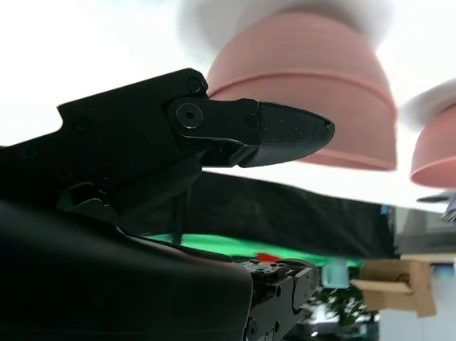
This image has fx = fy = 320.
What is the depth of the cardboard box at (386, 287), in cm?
177.9
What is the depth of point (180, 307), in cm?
6.8
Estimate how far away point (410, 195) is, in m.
0.570
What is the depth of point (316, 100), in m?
0.133
